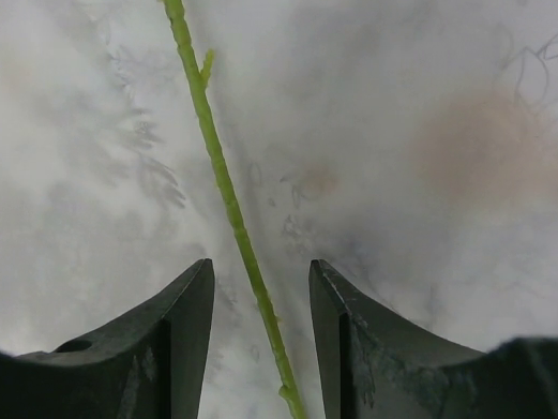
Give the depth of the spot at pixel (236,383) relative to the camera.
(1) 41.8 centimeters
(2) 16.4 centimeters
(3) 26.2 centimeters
2

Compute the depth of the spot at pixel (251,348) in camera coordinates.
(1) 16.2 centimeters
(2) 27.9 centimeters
1

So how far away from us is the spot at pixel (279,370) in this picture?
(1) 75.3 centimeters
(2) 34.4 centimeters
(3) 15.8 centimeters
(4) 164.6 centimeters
3

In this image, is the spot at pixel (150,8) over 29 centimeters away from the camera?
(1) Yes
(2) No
2

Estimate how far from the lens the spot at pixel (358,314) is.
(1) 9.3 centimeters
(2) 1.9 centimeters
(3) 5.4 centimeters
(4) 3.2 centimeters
1

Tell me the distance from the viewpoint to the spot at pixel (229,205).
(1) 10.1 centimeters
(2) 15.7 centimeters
2

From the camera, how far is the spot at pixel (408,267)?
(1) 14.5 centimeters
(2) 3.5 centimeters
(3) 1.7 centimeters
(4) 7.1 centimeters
1

